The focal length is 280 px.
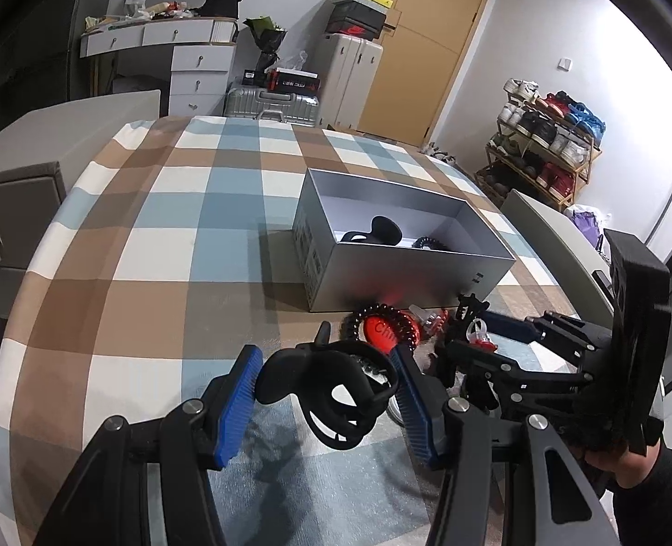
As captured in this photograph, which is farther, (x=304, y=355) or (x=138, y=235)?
(x=138, y=235)

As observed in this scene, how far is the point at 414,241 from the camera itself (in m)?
0.307

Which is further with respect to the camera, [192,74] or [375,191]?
[192,74]

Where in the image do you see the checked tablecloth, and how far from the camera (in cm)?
(151, 252), 19.1 cm

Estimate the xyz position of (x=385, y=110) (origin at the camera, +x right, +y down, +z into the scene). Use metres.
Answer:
(0.424, -1.356, 2.059)

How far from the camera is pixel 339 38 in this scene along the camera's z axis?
3.823 ft

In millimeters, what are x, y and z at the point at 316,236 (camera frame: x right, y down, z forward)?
(-13, -25, 189)

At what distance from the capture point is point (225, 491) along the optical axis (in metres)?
0.101

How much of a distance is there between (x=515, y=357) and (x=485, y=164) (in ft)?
6.851

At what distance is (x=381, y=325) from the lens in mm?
203

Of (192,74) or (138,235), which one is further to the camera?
(192,74)

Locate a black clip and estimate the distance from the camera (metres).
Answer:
(326, 391), 0.102 metres

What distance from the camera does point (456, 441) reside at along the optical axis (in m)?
0.062

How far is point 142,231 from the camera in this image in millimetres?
204

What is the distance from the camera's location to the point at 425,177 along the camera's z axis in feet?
1.604

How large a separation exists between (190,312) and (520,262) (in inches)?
17.45

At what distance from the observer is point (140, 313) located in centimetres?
15.4

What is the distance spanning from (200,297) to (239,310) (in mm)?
30

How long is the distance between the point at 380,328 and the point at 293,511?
0.136 metres
